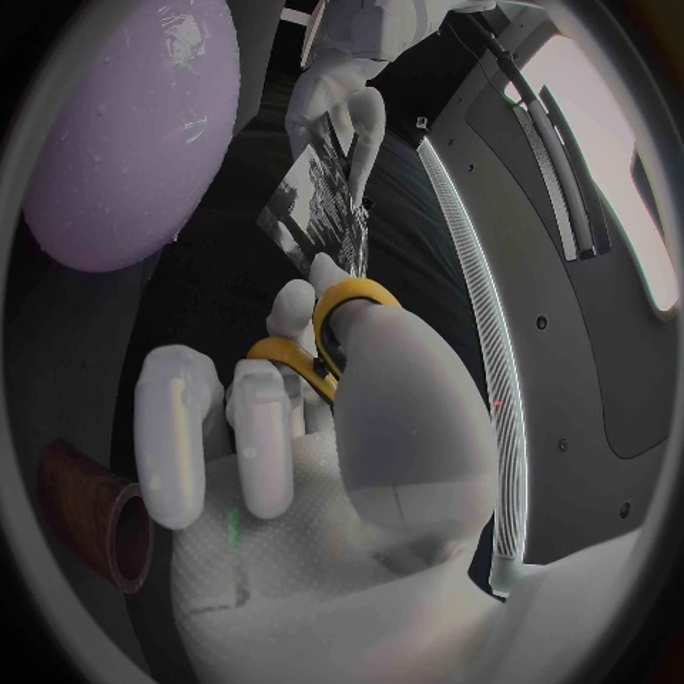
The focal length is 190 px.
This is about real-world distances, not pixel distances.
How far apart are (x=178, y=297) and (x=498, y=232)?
6.371 feet

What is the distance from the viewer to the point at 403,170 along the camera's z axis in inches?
59.18

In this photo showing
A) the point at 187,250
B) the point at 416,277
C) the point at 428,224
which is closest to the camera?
the point at 187,250

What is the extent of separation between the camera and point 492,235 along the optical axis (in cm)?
113.3

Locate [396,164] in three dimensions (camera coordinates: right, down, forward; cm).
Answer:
(57.2, -133.8, 147.5)

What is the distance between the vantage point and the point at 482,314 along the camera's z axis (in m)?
1.19

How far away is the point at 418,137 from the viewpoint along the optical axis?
73.94 inches

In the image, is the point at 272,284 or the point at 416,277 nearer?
the point at 272,284

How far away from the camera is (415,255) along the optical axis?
1123mm

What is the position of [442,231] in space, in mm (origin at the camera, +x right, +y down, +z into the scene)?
(933, -773, 1439)

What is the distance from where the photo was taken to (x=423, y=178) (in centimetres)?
167.5

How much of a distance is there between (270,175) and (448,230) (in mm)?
1565

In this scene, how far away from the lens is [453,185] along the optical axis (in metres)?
1.47

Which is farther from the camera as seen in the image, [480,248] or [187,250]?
[480,248]

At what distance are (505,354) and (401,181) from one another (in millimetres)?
1357

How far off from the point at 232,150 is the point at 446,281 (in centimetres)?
149.7

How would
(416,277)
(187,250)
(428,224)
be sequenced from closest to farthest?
1. (187,250)
2. (416,277)
3. (428,224)

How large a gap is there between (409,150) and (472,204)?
1.11m

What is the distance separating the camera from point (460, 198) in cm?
140.0

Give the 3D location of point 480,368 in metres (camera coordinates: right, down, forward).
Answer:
(1.031, 0.156, 1.141)

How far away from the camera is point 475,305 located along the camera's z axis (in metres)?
1.25

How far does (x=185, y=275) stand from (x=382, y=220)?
1053 millimetres

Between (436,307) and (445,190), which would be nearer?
(436,307)
